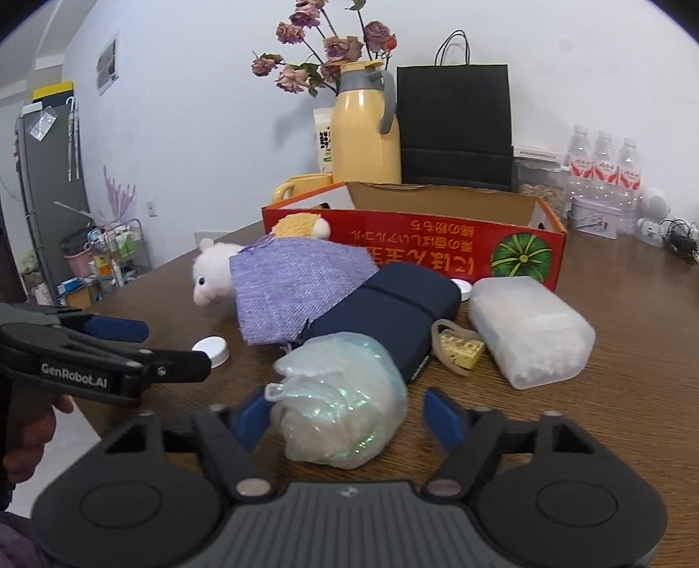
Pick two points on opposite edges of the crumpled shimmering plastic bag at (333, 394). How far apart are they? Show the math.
True size ≈ 5.8 cm
Edges: (308, 340), (366, 462)
Apparent size = √((366 - 308)² + (462 - 340)²) = 135 px
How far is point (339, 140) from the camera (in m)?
0.56
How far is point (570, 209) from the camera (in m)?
0.53
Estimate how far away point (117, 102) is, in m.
1.18
